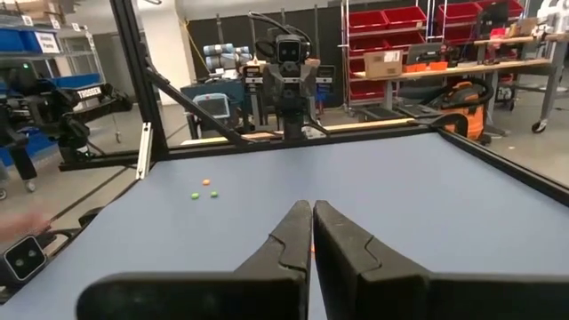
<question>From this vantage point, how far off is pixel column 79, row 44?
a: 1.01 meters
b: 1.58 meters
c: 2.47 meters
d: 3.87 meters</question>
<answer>d: 3.87 meters</answer>
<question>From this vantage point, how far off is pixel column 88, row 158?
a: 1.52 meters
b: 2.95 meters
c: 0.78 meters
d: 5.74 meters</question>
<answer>c: 0.78 meters</answer>
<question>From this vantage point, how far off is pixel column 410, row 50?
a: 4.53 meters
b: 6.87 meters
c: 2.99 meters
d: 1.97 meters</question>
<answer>c: 2.99 meters</answer>
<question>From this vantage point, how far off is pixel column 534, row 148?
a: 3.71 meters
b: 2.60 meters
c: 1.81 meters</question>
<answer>b: 2.60 meters</answer>
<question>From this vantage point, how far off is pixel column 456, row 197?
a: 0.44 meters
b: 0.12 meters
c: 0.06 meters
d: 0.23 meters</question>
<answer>a: 0.44 meters</answer>
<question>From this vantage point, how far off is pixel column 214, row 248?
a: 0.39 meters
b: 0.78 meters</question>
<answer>a: 0.39 meters</answer>
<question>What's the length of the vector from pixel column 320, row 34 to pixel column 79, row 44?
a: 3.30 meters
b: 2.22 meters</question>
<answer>a: 3.30 meters</answer>
